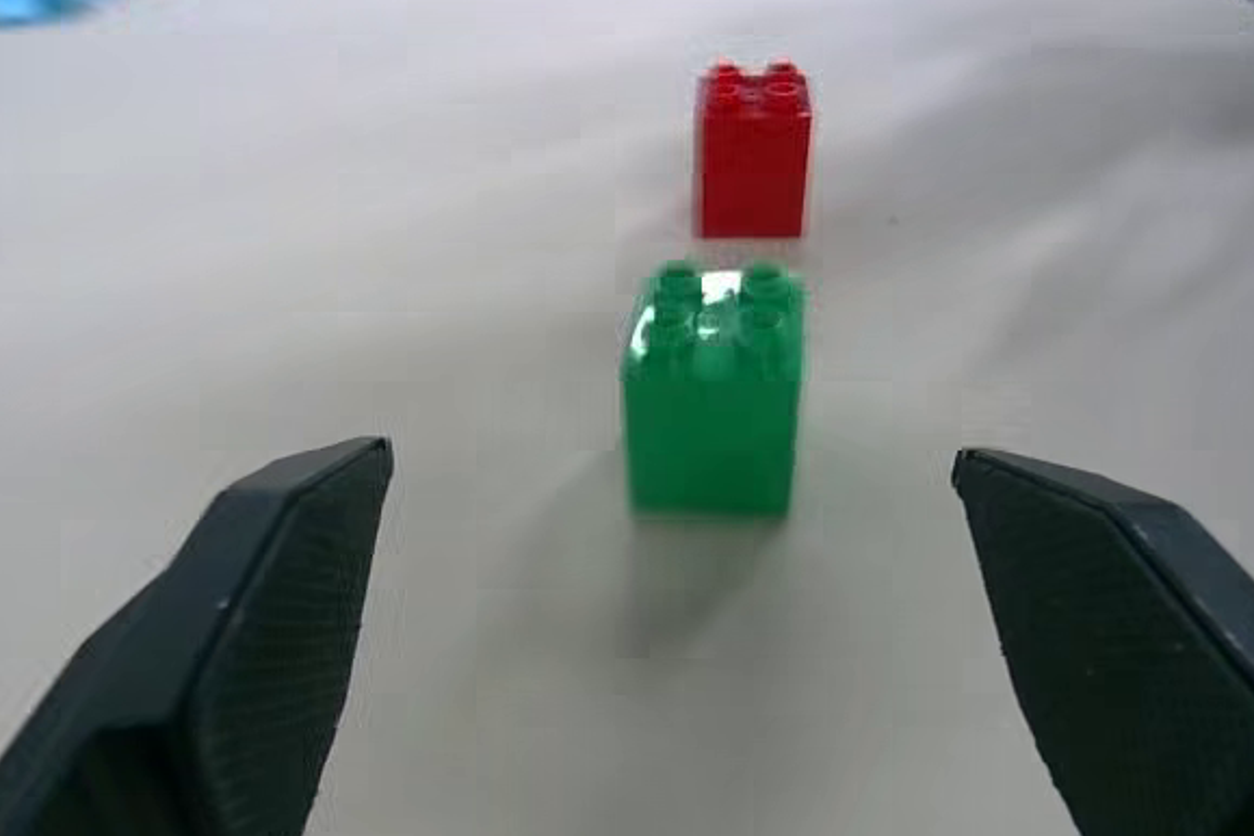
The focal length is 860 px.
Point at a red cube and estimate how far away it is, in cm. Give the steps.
Position in the image: (756, 152)
Opposite edges: (751, 236), (755, 69)
Size in pixels = √((755 - 751)² + (236 - 69)²) = 167 px
True size ≈ 5.1 cm
Distance from the camera = focal length × true size / size in pixels = 860 × 5.1 / 167 = 26.3 cm
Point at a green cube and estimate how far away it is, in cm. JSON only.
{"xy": [715, 393], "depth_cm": 16.0}
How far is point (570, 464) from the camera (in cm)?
18.7
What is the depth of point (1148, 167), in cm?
26.7
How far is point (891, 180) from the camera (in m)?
0.277
